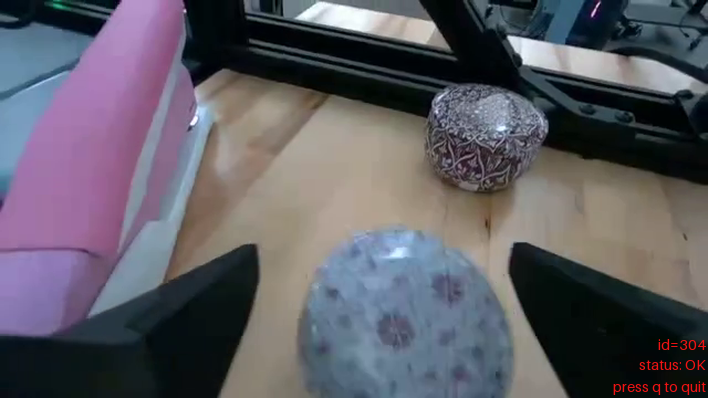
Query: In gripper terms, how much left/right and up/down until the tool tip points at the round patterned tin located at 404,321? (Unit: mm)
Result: Right by 2 millimetres / down by 4 millimetres.
